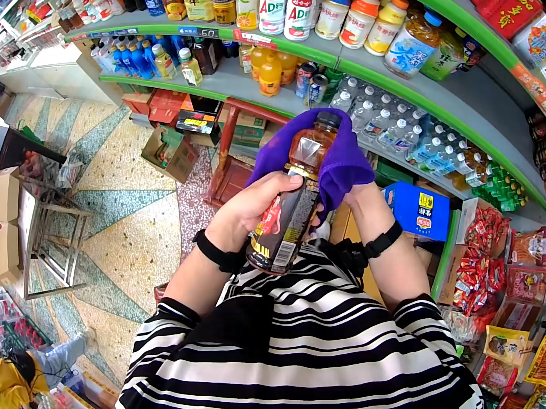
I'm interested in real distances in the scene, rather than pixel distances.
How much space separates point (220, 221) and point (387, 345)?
26.8cm

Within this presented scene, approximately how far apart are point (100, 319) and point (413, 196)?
193.3 centimetres

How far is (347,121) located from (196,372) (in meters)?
0.334

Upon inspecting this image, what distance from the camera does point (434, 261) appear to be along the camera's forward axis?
3.391 feet

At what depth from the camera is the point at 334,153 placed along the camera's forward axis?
9.94 inches

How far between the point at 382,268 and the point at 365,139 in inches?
25.61

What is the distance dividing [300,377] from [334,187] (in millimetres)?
211

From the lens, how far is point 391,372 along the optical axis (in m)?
0.161

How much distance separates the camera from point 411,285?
12.04 inches

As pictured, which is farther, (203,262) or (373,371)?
(203,262)

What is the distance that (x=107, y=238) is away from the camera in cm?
123.6

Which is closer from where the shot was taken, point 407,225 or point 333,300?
point 333,300

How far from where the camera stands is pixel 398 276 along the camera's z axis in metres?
0.319

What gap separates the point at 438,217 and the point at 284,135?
800 millimetres

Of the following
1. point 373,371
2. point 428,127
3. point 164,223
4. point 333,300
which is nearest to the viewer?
point 373,371

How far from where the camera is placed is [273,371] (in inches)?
7.14

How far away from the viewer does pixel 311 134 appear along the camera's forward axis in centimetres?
28.0

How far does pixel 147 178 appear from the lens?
4.350ft

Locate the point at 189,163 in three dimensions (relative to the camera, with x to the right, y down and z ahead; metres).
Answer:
(-0.480, -0.237, 1.272)

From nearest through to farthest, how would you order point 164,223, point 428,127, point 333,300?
point 333,300 < point 428,127 < point 164,223

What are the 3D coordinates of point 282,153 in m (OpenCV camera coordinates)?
(0.012, -0.069, 0.308)

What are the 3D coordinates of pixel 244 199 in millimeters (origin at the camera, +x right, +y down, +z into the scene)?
(-37, -6, 310)

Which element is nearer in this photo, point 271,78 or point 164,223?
point 271,78
